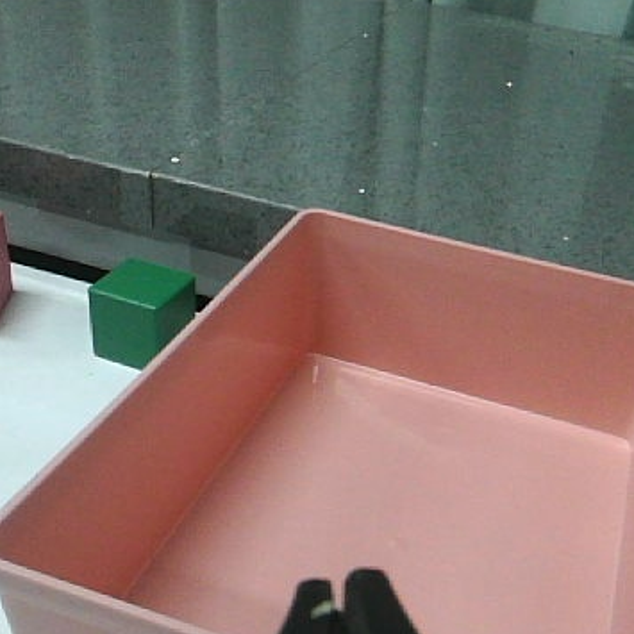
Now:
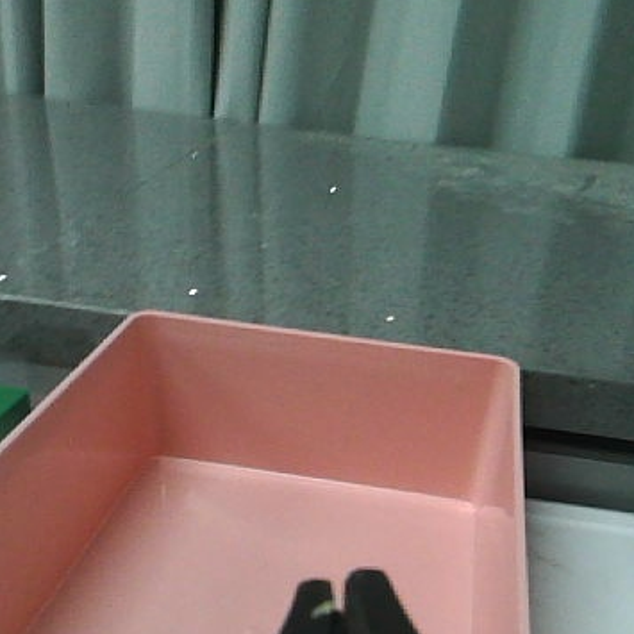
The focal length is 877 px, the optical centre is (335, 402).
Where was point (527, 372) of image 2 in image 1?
out of view
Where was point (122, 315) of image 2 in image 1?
[291, 210]
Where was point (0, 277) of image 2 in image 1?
[174, 159]
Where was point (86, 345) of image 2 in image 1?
[254, 236]
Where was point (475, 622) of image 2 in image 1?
[625, 567]
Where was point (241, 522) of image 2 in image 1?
[390, 432]
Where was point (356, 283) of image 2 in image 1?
[531, 194]
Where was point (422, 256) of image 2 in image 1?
[603, 169]
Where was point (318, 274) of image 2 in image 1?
[491, 180]
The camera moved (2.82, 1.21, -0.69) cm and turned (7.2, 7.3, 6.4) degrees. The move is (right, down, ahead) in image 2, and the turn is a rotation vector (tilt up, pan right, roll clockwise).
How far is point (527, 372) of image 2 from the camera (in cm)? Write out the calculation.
Same point in image 1: out of view, so can't triangulate
Depth ~ 53.5 cm
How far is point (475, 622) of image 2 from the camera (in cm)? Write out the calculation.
Same point in image 1: (625, 567)
Lens distortion: small
Corrected for the turn = (625, 567) rotated by (-7.2, -7.3, -6.4) degrees = (534, 649)
Parallax in x = 534 - 475 = 59 px
Pixels from centre = 534 - 335 = 199 px
Depth = (focal length * move right - pixels from centre * move ahead) / parallax = (877 * 2.82 - 199 * (-0.69)) / 59 = (2473.14 - (-137.31)) / 59 = 2610.45 / 59 = 44.2 cm
